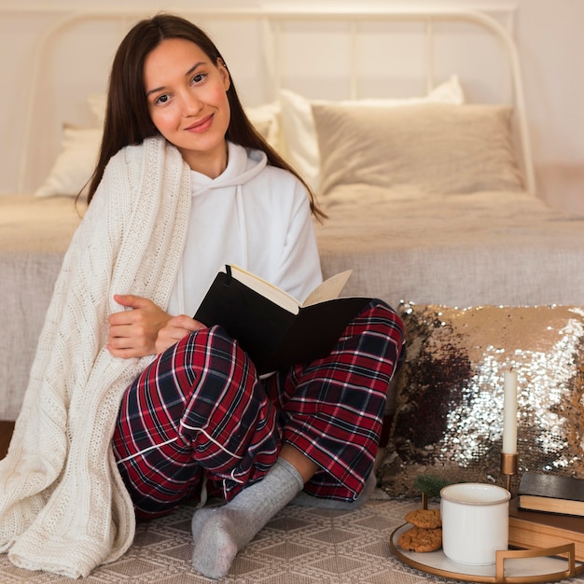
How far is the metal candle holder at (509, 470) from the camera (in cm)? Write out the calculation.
Opposite edges: (509, 453), (509, 492)
True span ≈ 5.8 cm
Apparent span = 492 - 453 = 39 px
Focal length ≈ 910 px
Depth = focal length * true span / apparent span = 910 * 5.8 / 39 = 135.3 cm
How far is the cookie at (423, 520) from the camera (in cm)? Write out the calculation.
Opposite edges: (404, 518), (440, 519)
True span ≈ 5.5 cm
Apparent span = sqrt((440 - 404)^2 + (519 - 518)^2) = 36 px
Depth = focal length * true span / apparent span = 910 * 5.5 / 36 = 139.0 cm
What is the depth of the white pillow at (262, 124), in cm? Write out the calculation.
Opposite edges: (277, 101), (277, 151)
True span ≈ 16.9 cm
Apparent span = 151 - 101 = 50 px
Depth = focal length * true span / apparent span = 910 * 16.9 / 50 = 307.6 cm
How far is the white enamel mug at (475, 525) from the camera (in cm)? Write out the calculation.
Opposite edges: (475, 483), (475, 566)
True span ≈ 11.8 cm
Apparent span = 566 - 483 = 83 px
Depth = focal length * true span / apparent span = 910 * 11.8 / 83 = 129.4 cm
